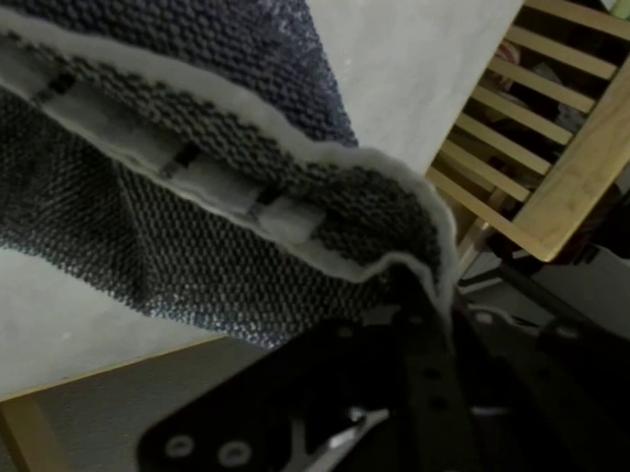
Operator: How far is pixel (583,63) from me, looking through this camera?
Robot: The depth is 0.929 meters.
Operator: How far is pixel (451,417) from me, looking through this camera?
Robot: The depth is 0.084 meters.
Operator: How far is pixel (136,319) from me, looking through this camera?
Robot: The depth is 0.423 meters.
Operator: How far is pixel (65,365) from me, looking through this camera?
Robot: The depth is 0.399 meters.
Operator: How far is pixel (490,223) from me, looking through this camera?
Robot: The depth is 0.944 meters.
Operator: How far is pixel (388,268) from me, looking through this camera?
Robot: The depth is 0.148 meters.
